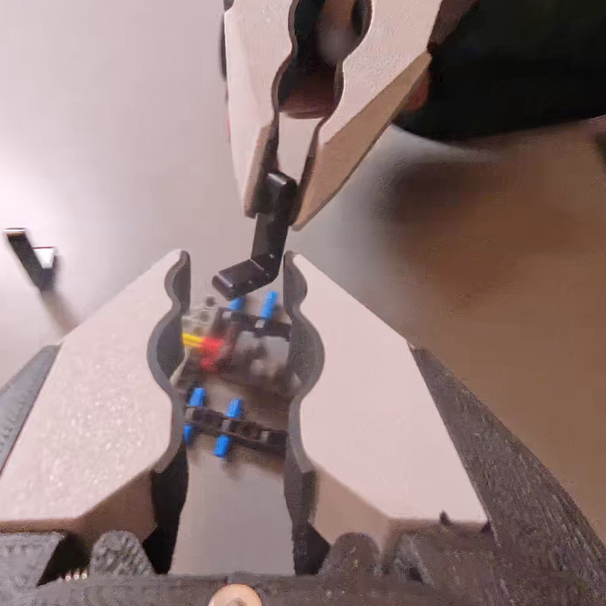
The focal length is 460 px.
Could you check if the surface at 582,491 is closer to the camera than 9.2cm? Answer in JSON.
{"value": false}
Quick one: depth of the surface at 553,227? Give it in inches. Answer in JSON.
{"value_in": 11.0}
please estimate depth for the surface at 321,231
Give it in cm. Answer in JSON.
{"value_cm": 25.5}
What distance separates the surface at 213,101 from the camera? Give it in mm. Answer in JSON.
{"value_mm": 305}
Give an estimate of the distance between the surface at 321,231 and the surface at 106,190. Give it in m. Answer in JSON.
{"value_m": 0.124}
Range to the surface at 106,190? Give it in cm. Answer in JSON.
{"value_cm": 24.9}
